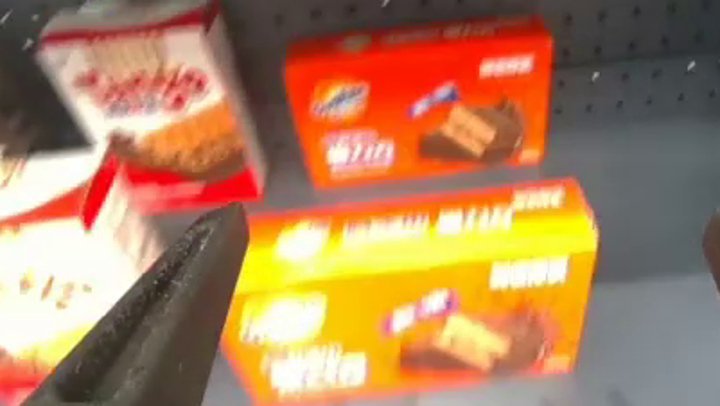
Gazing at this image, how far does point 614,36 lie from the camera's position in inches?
16.54

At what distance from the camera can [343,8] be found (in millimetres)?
409

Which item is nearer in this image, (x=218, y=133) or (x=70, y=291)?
(x=70, y=291)

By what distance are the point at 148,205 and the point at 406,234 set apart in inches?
10.19

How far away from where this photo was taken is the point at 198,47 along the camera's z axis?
369mm

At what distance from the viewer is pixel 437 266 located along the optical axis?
24.6 centimetres

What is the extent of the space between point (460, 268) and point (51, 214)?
0.16 meters

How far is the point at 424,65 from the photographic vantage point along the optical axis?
388mm

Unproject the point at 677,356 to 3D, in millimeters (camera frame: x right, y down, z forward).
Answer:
(174, 83, 298)

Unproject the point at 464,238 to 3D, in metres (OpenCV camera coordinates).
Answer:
(0.045, 0.015, 0.246)

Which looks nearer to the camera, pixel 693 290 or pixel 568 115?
pixel 693 290

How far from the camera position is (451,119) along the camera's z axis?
0.41 metres

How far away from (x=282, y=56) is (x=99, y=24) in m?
0.11

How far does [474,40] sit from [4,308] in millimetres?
296

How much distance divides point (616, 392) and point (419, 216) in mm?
146

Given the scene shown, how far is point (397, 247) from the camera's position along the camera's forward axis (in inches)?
9.77

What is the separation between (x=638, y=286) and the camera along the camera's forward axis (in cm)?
33.7

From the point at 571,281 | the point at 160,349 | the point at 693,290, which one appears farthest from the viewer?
the point at 693,290

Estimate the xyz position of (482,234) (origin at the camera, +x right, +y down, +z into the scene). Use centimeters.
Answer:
(5.3, 1.3, 24.7)

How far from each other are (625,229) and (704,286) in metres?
0.06

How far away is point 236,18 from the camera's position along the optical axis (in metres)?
0.41

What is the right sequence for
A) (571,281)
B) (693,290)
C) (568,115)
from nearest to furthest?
1. (571,281)
2. (693,290)
3. (568,115)
